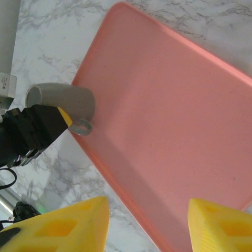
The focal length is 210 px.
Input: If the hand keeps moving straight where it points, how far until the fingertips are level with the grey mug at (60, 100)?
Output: 27.3cm.
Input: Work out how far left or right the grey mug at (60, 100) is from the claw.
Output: Left 15.3cm.
